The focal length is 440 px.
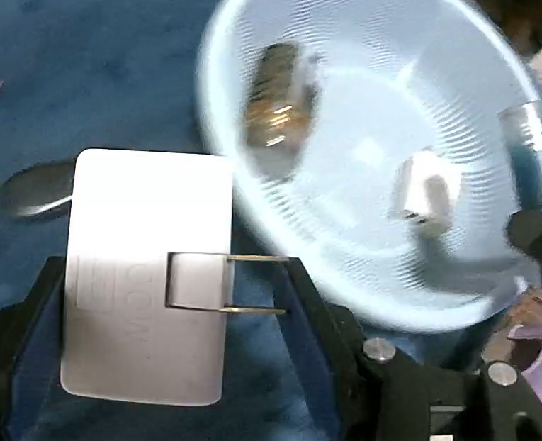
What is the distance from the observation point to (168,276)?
0.11 meters

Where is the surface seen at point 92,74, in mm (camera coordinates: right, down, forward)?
(-124, -102, 274)

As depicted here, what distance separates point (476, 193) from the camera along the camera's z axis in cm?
32.5

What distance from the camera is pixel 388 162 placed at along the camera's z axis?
31.9 centimetres

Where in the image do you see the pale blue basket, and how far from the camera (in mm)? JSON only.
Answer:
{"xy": [217, 82], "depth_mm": 213}

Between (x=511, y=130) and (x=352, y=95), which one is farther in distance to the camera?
(x=352, y=95)

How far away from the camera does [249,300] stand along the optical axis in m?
0.26

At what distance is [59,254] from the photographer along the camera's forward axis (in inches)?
9.25

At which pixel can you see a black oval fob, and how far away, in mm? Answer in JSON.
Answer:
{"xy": [32, 188], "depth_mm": 233}

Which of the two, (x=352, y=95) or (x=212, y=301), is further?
(x=352, y=95)

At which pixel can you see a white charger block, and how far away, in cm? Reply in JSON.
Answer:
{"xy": [149, 252], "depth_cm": 10.5}

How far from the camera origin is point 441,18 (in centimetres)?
31.0

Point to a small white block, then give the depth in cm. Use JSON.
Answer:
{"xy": [426, 192], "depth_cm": 29.0}

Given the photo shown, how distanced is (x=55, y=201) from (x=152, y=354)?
0.17 m

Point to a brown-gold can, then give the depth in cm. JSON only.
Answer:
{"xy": [277, 110], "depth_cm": 25.9}

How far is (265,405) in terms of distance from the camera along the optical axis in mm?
245

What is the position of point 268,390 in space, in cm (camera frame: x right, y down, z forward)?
(0.2, 10.1, 24.8)

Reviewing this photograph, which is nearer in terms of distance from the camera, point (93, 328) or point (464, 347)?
point (93, 328)

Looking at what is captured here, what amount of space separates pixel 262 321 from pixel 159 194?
16.7 centimetres

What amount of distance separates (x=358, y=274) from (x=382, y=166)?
0.280ft

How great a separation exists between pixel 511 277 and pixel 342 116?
0.556 feet

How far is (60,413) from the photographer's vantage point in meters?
0.21
